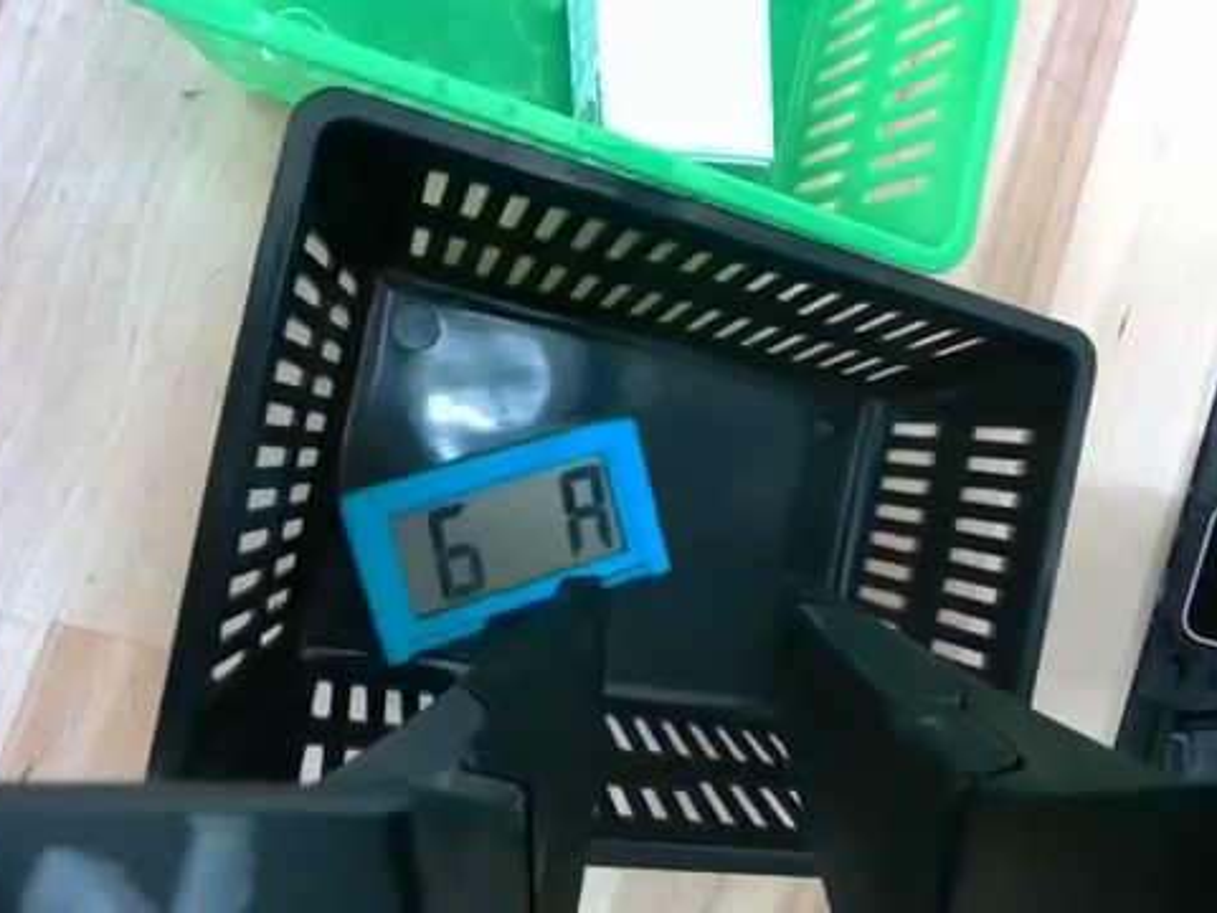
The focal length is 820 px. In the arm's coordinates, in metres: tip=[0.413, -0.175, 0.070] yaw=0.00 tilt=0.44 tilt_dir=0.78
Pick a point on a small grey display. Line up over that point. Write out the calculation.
Small grey display: at (505, 538)
Spot straight below the gripper: (567, 541)
Offset right in the picture ~ -0.013 m
Offset up in the picture ~ 0.001 m
Picture right, in the arm's axes = (cos(yaw), sin(yaw)) = (cos(0.00), sin(0.00)) = (1.000, 0.000)
Picture up, in the arm's axes = (-sin(yaw), cos(yaw)) = (0.000, 1.000)
Move = offset right * picture right + offset up * picture up = -0.013 * (1.000, 0.000) + 0.001 * (0.000, 1.000) = (-0.013, 0.001) m
New position = tip + move = (0.413, -0.175) + (-0.013, 0.001) = (0.400, -0.174) m
Distance to move = sqrt((-0.013)**2 + 0.001**2) = 0.013 m
Already lined up (within 0.02 m)? 0.013 < 0.02, so yes
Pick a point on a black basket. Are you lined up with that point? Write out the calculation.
Black basket: at (931, 508)
Spot straight below the gripper: (567, 541)
Offset right in the picture ~ 0.084 m
Offset up in the picture ~ 0.005 m
Picture right, in the arm's axes = (cos(yaw), sin(yaw)) = (cos(0.00), sin(0.00)) = (1.000, 0.000)
Picture up, in the arm's axes = (-sin(yaw), cos(yaw)) = (0.000, 1.000)
Move = offset right * picture right + offset up * picture up = 0.084 * (1.000, 0.000) + 0.005 * (0.000, 1.000) = (0.084, 0.005) m
New position = tip + move = (0.413, -0.175) + (0.084, 0.005) = (0.497, -0.170) m
Distance to move = sqrt(0.084**2 + 0.005**2) = 0.084 m
Lined up (within 0.02 m)? 0.084 >= 0.02, so no
